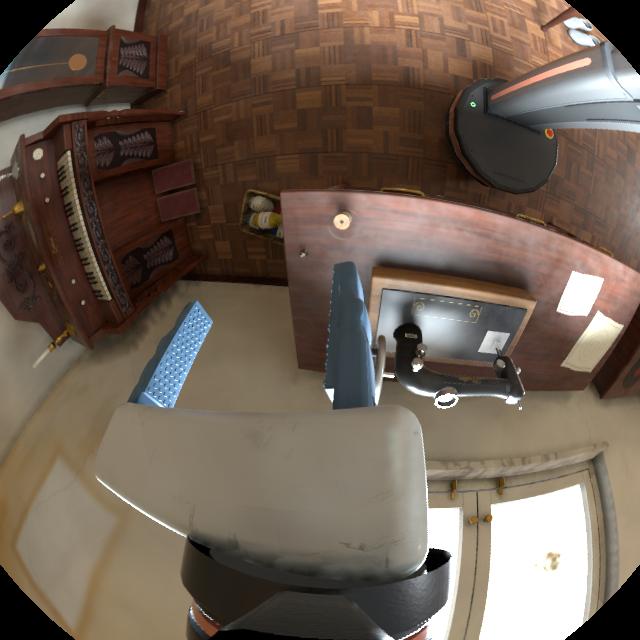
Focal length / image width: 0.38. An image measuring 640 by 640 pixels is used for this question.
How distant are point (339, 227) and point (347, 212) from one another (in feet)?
0.150

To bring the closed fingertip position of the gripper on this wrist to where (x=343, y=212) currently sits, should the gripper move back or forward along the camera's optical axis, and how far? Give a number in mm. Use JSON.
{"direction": "forward", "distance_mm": 324}

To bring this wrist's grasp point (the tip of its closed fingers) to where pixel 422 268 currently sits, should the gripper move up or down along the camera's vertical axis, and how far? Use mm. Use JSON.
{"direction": "up", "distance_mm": 94}

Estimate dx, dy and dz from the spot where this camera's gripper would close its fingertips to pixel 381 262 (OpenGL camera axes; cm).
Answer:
(12.8, 10.6, -38.7)

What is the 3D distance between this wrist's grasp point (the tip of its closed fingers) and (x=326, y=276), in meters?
0.448

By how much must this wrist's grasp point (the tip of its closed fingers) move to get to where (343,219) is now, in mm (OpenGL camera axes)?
(36, 173, -309)

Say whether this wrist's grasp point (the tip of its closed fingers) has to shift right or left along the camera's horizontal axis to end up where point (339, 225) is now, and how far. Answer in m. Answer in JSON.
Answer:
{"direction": "right", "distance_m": 0.028}

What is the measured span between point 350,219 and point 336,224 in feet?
0.116

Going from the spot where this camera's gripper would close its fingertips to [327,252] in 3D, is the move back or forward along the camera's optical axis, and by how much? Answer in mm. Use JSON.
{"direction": "forward", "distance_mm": 403}

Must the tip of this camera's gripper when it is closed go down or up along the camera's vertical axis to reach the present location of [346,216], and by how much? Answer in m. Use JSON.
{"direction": "up", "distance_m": 0.178}

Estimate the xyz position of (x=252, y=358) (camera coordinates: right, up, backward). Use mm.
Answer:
(-265, -151, -921)

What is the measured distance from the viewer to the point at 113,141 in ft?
2.048

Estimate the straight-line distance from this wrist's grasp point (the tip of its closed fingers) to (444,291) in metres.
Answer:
0.421

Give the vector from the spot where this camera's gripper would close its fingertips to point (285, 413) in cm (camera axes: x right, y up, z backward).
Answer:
(-1.9, -4.7, 7.4)

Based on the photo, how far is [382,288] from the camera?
0.496 metres

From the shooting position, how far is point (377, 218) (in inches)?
18.29

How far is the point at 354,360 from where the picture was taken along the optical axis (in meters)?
0.077

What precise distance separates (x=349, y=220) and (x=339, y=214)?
0.074ft

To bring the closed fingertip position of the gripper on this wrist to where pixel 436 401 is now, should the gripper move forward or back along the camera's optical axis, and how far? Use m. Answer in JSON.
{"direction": "forward", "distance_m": 0.257}

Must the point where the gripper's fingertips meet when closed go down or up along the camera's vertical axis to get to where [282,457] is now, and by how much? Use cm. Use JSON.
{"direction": "down", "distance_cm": 5.4}
